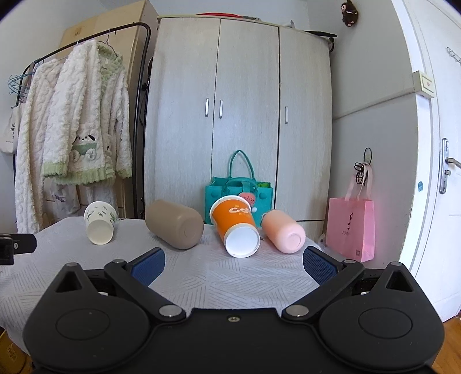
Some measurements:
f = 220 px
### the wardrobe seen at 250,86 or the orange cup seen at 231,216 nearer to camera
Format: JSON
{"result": "orange cup"}

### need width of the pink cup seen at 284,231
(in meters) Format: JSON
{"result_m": 0.055}

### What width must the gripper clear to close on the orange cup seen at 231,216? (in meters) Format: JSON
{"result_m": 0.065}

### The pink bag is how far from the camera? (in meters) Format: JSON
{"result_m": 0.863}

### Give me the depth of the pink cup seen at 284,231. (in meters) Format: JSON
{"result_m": 0.360}

